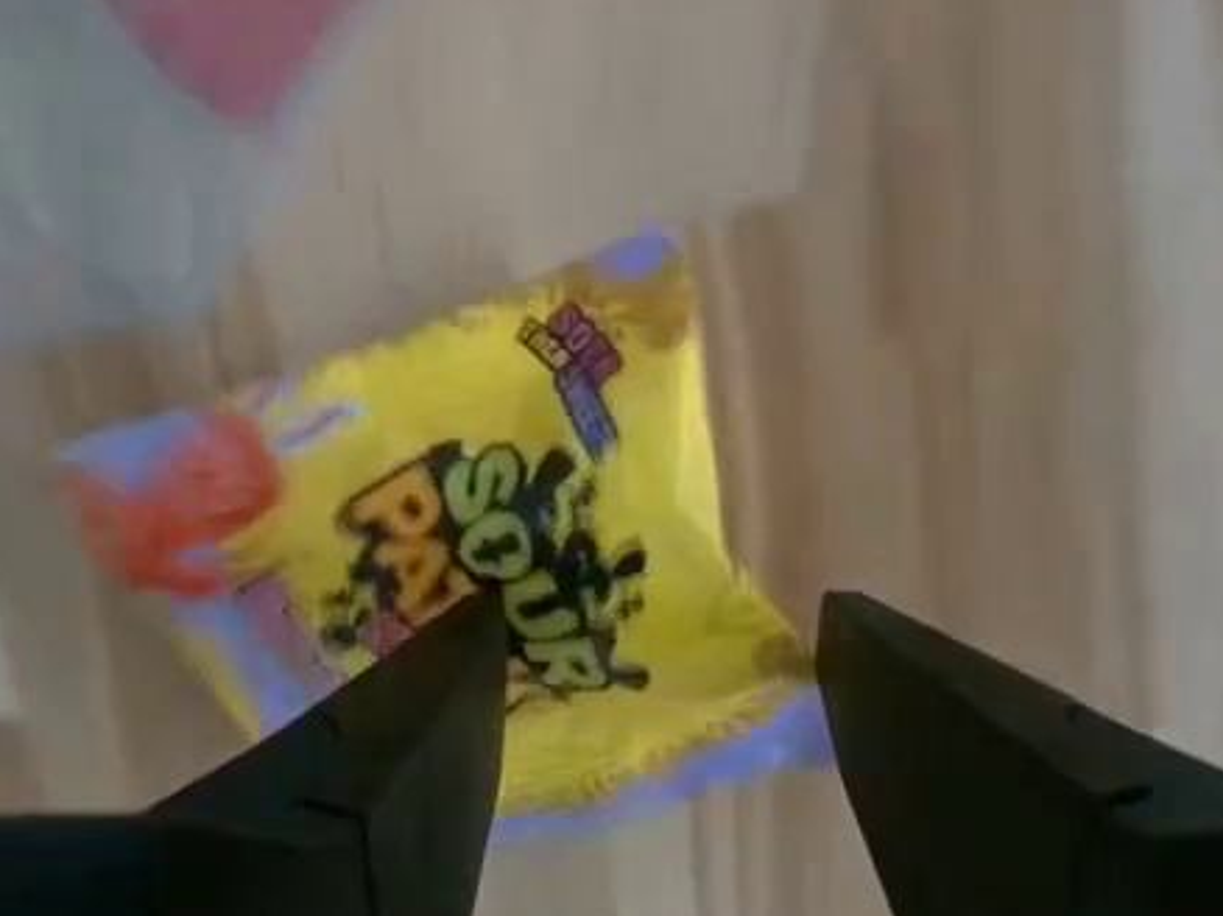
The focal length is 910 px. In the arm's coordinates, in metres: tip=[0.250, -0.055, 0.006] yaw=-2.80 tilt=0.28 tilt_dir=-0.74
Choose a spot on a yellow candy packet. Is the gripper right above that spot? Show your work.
Yellow candy packet: at (476, 573)
Where the gripper would land: (678, 617)
Gap right in the image ≈ -0.026 m
Gap up in the image ≈ 0.006 m
Image right, in the arm's axes = (cos(yaw), sin(yaw)) = (cos(-2.80), sin(-2.80)) = (-0.942, -0.335)
Image up, in the arm's axes = (-sin(yaw), cos(yaw)) = (0.335, -0.942)
Move = gap right × image right + gap up × image up = -0.026 × (-0.942, -0.335) + 0.006 × (0.335, -0.942) = (0.027, 0.003) m
New position = tip + move = (0.250, -0.055) + (0.027, 0.003) = (0.277, -0.052) m
Distance to move = √(0.027² + 0.003²) = 0.027 m
Lined up (within 0.02 m)? 0.027 ≥ 0.02, so no
